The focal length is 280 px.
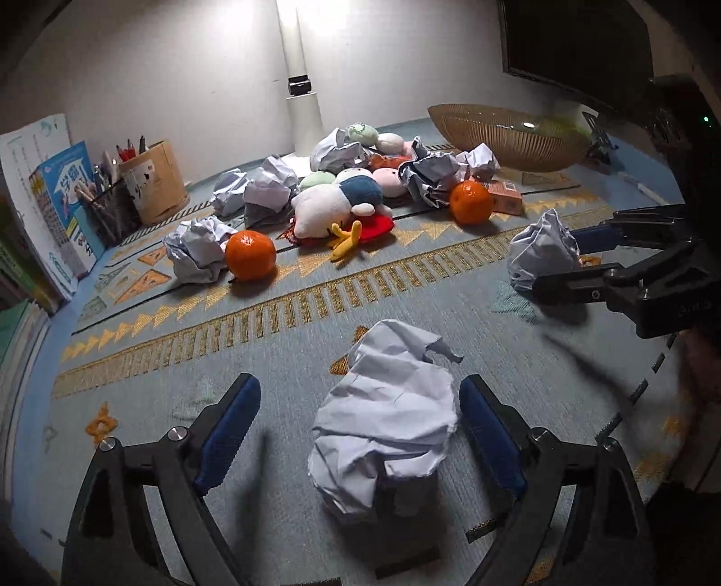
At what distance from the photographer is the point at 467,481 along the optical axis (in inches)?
3.66

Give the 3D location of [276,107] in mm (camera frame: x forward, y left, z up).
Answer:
(367, 135, 323)

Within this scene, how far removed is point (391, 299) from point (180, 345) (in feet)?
0.490

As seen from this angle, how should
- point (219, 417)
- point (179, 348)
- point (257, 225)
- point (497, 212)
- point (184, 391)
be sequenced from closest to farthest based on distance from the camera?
point (219, 417) → point (184, 391) → point (179, 348) → point (497, 212) → point (257, 225)

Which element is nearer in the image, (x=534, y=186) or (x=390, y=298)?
(x=390, y=298)

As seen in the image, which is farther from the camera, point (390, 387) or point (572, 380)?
point (572, 380)

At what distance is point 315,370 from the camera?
143 millimetres

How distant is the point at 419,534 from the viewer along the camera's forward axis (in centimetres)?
8.0

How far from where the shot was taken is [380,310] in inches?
6.59

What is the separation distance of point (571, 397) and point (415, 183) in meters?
0.207

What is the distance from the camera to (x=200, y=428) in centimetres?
7.1

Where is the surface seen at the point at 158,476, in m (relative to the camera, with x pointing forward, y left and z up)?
(0.047, 0.051, -0.045)

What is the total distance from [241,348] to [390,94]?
1.608 feet

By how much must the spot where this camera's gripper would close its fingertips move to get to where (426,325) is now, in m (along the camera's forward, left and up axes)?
(0.024, -0.039, 0.021)

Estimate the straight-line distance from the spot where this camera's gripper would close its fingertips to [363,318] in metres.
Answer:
0.042

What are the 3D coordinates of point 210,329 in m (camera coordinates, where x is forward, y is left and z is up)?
(0.171, 0.102, -0.020)

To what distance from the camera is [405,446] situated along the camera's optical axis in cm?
7.4

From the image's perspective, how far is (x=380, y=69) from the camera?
36.2 cm

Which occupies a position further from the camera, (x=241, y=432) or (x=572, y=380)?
(x=572, y=380)

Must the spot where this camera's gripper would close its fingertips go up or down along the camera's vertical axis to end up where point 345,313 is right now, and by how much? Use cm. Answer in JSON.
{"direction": "up", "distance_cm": 2.7}

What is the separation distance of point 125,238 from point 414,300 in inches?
18.49

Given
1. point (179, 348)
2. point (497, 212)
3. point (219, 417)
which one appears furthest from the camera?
point (497, 212)

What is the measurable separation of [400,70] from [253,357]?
1.708 feet

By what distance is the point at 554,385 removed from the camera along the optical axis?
0.376ft

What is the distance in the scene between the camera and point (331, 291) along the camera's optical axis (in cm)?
18.3

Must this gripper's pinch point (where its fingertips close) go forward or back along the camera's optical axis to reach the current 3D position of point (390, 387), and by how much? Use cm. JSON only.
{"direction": "back", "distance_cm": 4.3}

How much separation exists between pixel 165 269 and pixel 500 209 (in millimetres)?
345
